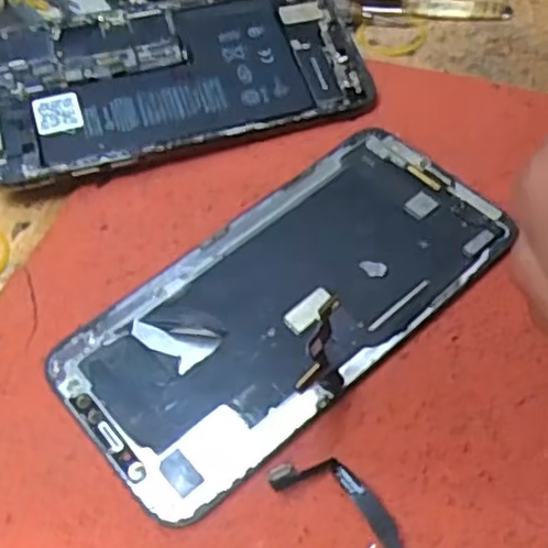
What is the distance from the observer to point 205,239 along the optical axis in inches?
9.55

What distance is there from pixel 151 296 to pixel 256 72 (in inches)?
3.81

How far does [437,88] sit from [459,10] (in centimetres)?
5.2

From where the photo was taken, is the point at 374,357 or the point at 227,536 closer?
the point at 227,536

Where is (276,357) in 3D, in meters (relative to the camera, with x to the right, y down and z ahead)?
(0.001, 0.024, 0.214)

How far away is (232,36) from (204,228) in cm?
8.2

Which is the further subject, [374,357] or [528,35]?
[528,35]

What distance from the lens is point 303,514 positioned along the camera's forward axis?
0.191 metres

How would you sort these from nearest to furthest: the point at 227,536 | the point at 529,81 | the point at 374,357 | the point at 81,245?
1. the point at 227,536
2. the point at 374,357
3. the point at 81,245
4. the point at 529,81

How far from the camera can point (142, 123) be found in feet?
0.842

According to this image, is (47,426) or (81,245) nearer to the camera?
(47,426)

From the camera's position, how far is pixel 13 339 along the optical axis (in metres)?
0.225

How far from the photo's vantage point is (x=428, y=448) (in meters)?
0.199

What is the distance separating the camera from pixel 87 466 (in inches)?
7.91

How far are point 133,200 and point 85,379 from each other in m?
0.068

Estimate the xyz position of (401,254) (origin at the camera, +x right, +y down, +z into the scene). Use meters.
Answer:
(0.040, -0.006, 0.232)

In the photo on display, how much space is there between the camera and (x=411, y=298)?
0.223 metres

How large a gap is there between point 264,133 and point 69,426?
0.119 m

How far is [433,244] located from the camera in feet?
0.762

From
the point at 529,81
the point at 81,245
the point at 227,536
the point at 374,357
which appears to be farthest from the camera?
the point at 529,81

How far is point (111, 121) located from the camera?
0.257 metres

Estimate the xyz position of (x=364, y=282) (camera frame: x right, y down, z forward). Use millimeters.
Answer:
(28, 2, 227)

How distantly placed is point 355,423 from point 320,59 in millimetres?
142
